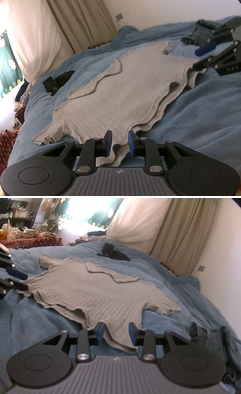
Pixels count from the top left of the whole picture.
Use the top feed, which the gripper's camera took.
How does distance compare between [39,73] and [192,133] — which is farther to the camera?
[39,73]

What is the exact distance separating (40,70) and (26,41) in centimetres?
52.2

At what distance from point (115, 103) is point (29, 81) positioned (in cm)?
176.9

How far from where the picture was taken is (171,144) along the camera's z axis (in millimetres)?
86

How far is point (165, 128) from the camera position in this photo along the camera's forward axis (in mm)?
164

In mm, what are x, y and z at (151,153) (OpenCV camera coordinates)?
(21, 38, 76)

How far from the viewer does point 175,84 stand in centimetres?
22.7

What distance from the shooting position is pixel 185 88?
21.3 centimetres

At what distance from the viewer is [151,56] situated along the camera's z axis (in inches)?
15.06

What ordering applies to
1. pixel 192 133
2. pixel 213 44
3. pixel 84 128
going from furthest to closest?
1. pixel 84 128
2. pixel 213 44
3. pixel 192 133

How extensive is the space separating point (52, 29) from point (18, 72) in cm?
80.1

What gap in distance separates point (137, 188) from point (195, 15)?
1222 millimetres

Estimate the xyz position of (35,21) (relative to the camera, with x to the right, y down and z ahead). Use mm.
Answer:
(-1221, -1129, 1202)

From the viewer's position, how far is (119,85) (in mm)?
343

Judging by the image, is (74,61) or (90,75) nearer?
(90,75)

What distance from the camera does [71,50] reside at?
1.61 meters

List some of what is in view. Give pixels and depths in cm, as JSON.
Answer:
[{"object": "blue blanket", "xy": [210, 115], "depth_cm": 13.5}, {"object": "black garment", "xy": [58, 83], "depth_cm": 98.1}]

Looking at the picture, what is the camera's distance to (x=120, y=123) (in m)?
0.22
